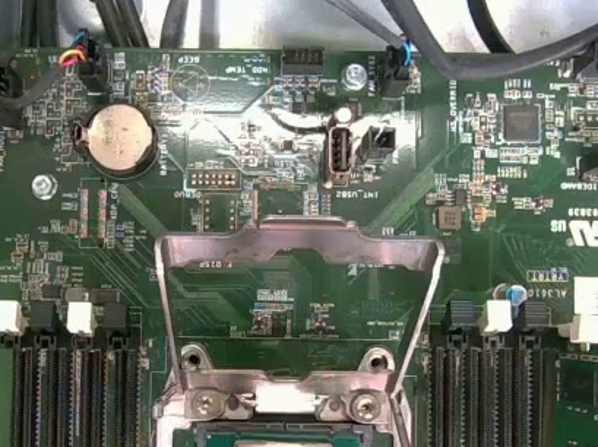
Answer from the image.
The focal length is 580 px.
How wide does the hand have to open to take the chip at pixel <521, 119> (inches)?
0.5 in
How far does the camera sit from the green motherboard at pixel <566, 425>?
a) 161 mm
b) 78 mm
a) 161 mm
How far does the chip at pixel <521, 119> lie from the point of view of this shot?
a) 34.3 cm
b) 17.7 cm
b) 17.7 cm
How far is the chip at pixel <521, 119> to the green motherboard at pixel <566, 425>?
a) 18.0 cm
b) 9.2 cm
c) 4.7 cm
b) 9.2 cm
